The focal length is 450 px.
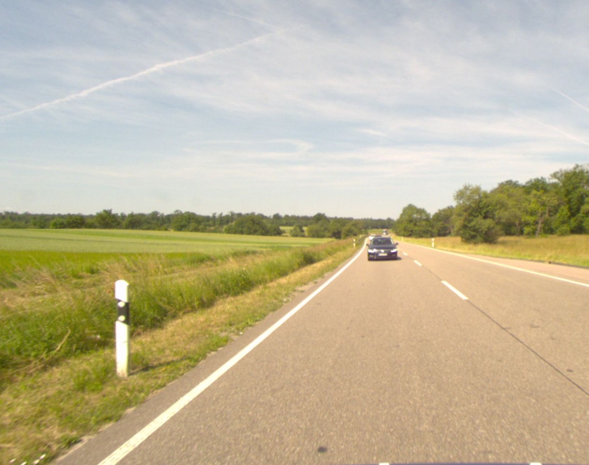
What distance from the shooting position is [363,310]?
9.93m

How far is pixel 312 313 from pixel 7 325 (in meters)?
5.26

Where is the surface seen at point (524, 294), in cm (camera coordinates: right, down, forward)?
(597, 161, 1061)

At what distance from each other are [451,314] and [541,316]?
1726mm

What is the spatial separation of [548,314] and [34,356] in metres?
8.42

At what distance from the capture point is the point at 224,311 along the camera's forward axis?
11157 mm

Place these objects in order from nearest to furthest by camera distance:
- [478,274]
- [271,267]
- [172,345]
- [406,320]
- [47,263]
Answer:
[172,345] < [406,320] < [478,274] < [271,267] < [47,263]

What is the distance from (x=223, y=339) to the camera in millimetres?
7947

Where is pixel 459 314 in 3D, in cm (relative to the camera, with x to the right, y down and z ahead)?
(334, 165, 850)

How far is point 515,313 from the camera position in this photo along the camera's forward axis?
8.19 meters

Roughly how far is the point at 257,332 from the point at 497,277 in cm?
1009

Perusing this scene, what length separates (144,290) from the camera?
8.89 m

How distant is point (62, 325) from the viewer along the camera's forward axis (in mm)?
6913

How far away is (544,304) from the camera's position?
358 inches

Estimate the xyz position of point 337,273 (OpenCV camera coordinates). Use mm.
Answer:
(2056, 1833, 19928)

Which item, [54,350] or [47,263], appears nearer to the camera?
[54,350]

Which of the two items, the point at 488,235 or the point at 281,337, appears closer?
the point at 281,337

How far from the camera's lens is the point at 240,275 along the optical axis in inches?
584

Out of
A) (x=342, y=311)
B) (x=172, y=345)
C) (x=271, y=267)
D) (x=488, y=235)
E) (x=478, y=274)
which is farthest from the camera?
(x=488, y=235)

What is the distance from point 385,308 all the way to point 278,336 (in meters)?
3.15

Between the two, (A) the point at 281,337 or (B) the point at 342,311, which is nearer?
(A) the point at 281,337

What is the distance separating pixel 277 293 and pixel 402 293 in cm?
380

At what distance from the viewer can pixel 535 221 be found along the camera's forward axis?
6421cm
